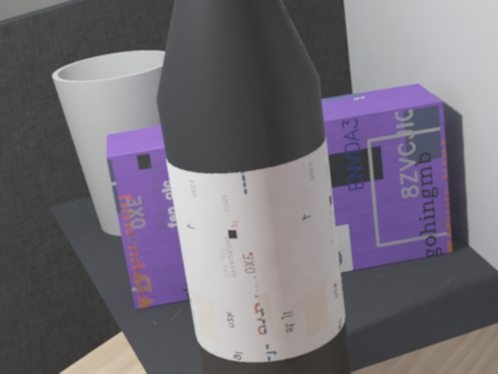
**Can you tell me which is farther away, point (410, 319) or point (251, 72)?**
point (410, 319)

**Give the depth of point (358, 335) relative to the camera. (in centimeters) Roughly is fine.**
44 centimeters

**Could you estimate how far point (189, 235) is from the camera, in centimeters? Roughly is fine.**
35 centimeters

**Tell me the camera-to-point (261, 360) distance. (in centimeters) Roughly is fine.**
35 centimeters

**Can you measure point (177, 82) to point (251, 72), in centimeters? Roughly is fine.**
3 centimeters

